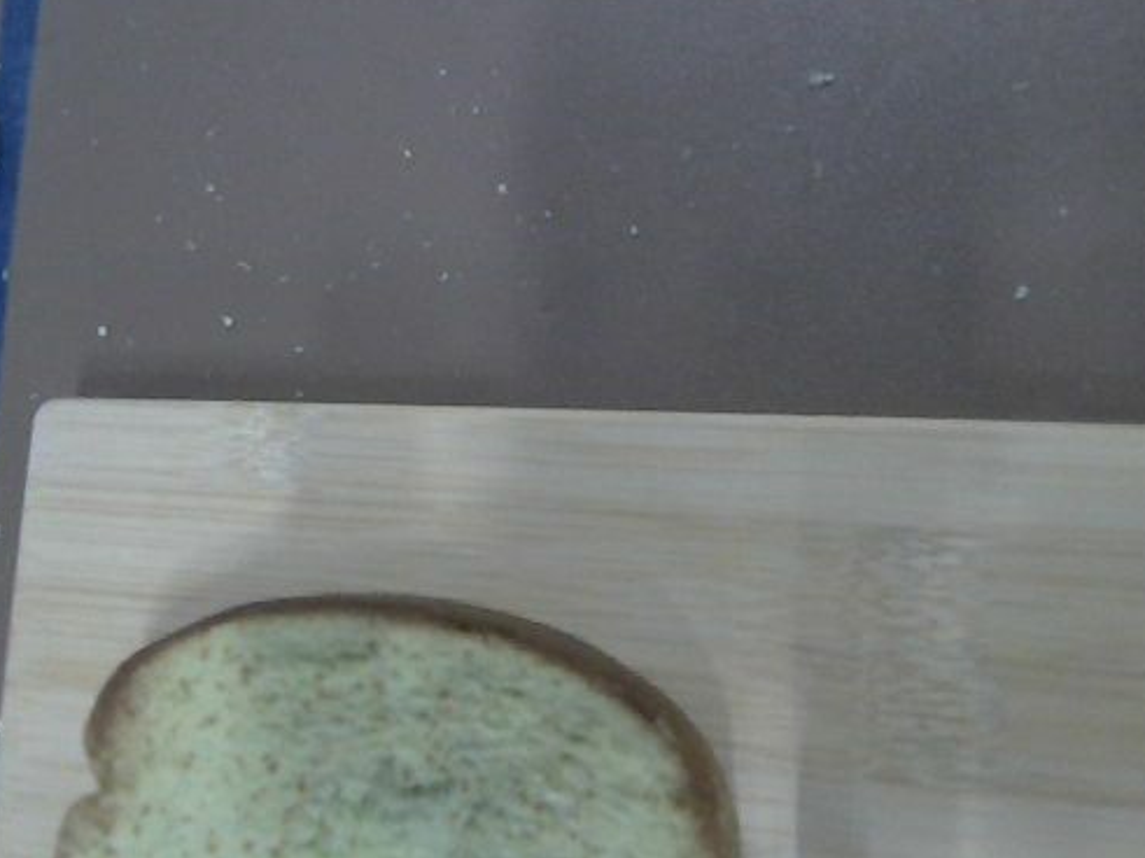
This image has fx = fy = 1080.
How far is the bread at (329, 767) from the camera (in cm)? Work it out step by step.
Physical size ≈ 10.0 cm
Edge pixels: (92, 767), (717, 767)
Apparent size = 717 - 92 = 625 px
Depth = focal length * physical size / apparent size = 1080 * 10.0 / 625 = 17.3 cm
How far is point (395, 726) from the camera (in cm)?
16.2
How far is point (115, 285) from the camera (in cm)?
22.4
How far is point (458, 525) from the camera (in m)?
0.183
